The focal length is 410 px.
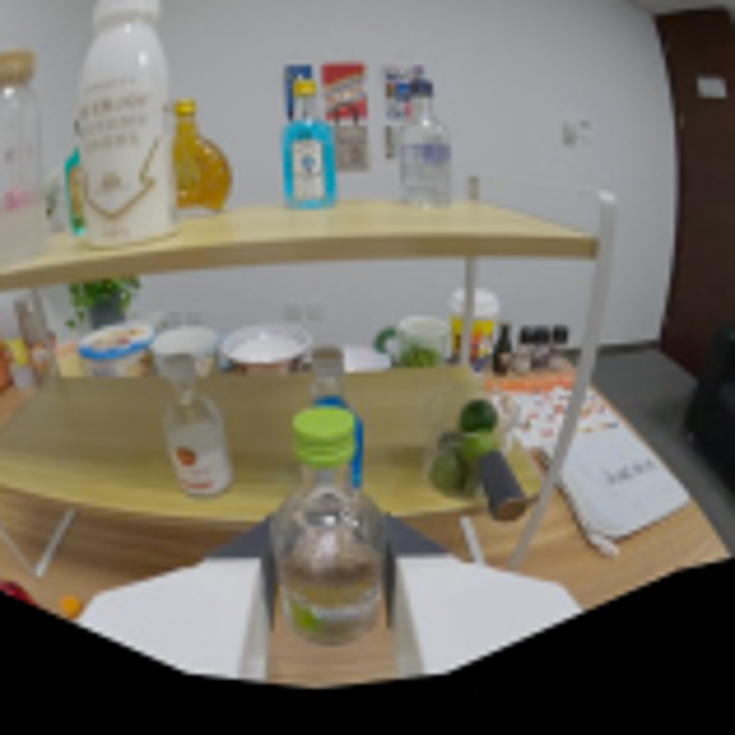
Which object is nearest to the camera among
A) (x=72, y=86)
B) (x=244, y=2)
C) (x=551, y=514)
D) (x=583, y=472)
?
(x=551, y=514)

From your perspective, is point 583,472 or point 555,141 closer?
point 583,472

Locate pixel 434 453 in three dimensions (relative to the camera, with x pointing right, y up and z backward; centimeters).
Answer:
(4.4, -5.6, -25.5)

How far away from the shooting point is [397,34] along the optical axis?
149.1 cm

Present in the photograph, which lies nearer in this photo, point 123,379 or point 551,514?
point 123,379

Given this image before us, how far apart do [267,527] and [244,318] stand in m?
2.070

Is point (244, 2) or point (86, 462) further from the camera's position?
point (244, 2)

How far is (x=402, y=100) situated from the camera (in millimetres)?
1657

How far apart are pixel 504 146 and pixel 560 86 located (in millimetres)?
577

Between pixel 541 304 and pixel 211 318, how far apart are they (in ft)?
6.195

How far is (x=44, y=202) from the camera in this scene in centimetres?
17.6

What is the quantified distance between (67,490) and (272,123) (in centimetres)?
189.3

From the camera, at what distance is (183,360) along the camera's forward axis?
21.8 cm

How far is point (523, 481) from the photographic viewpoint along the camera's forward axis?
0.268 metres

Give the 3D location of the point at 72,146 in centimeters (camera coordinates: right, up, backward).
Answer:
(-127.1, 94.5, -122.2)

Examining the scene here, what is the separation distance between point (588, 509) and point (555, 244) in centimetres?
36.0

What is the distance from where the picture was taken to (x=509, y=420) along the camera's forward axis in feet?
0.814

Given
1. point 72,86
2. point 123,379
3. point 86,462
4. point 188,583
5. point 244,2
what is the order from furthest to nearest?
1. point 244,2
2. point 72,86
3. point 123,379
4. point 86,462
5. point 188,583

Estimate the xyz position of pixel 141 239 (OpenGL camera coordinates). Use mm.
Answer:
(-109, 61, -169)

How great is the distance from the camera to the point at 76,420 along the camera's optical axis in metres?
0.311

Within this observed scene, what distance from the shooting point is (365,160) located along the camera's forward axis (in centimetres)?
177.6

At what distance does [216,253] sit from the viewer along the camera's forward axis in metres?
0.161

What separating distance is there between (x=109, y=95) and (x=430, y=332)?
600 mm
